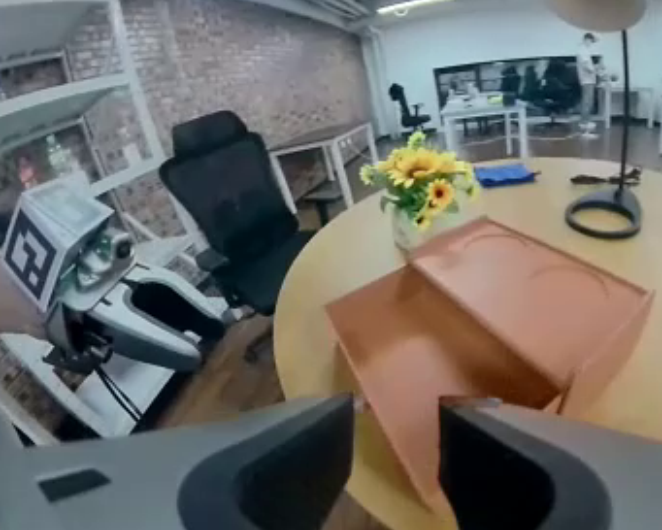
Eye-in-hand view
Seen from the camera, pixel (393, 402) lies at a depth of 25.5 centimeters.
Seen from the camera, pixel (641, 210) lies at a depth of 33.4 centimeters.
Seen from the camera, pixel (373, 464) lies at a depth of 21.1 centimeters.
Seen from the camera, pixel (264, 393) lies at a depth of 125.8 centimeters.
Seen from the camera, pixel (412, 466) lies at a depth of 19.6 centimeters.
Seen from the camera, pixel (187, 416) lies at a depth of 126.7 centimeters.
